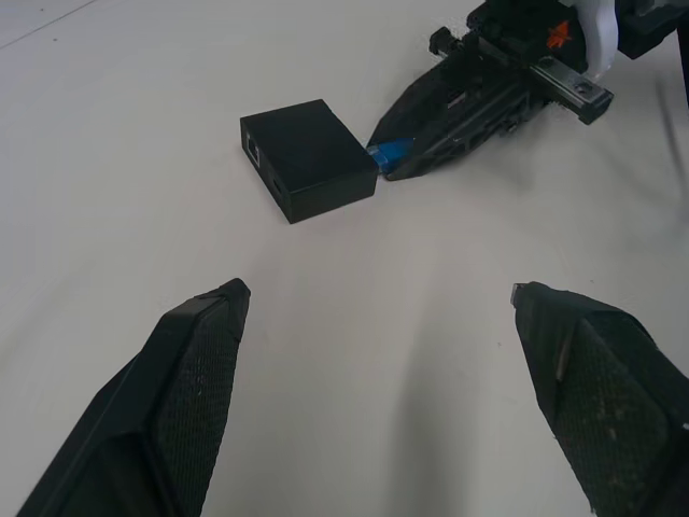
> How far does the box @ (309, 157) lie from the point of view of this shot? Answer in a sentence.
The camera sees the box @ (309, 157) at a depth of 0.189 m.
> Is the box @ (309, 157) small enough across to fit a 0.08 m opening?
yes
